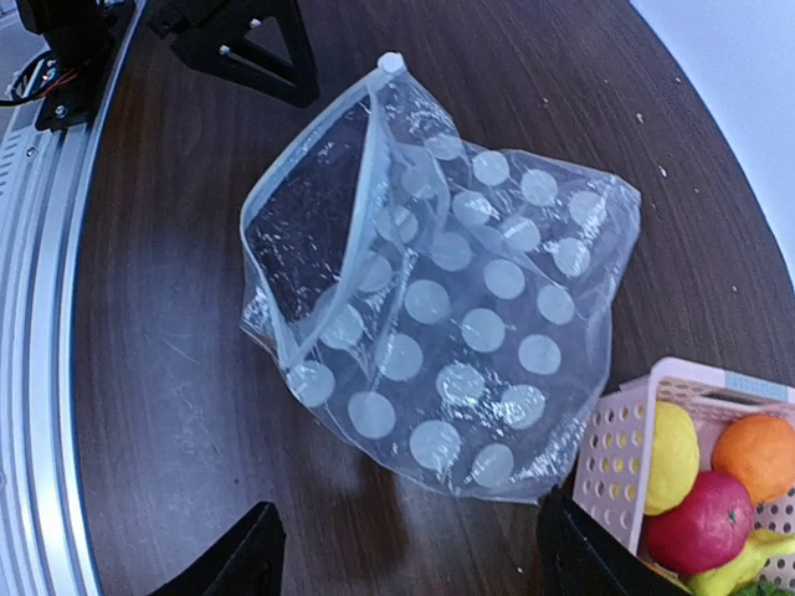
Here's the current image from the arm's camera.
**If y counts upward from the bottom of the image, does max(y of the lemon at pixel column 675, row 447, y of the red apple) equal the y of the lemon?
(A) yes
(B) no**
A

**If a plan requires the red apple to be right of the gripper in the camera view, is that requirement met?
(A) no
(B) yes**
B

**Which side of the red apple would you tap to send it away from the middle of the picture, right or left?
(A) left
(B) right**
A

